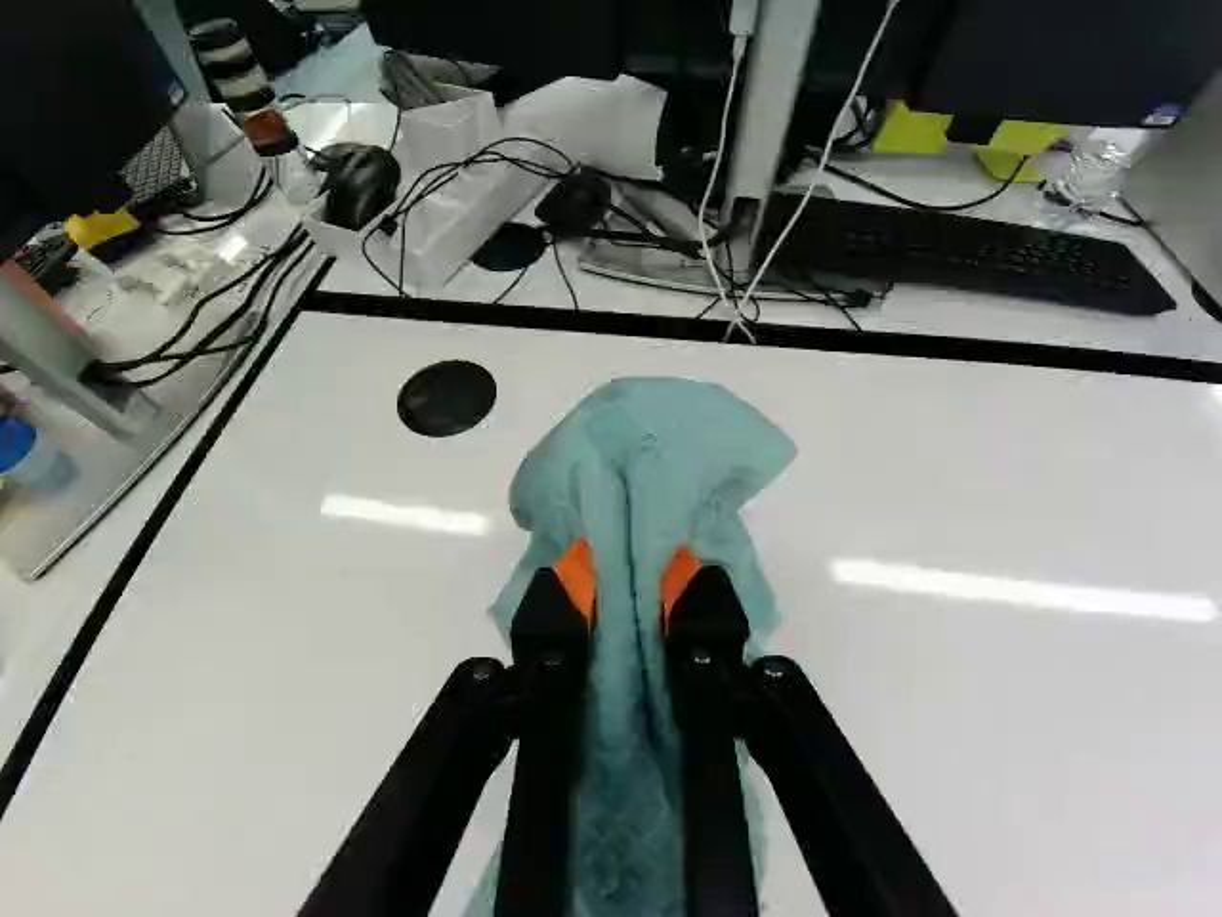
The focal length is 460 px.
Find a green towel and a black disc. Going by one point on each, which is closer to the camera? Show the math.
Green towel: pixel (652, 469), depth ~ 14.2 cm
Black disc: pixel (447, 396), depth ~ 42.0 cm
Depths: 14.2 < 42.0
Closer to the camera: green towel
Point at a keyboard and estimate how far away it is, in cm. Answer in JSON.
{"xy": [842, 237], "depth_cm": 49.5}
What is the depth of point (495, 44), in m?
0.423
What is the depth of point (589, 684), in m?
0.120
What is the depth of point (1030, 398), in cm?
42.5
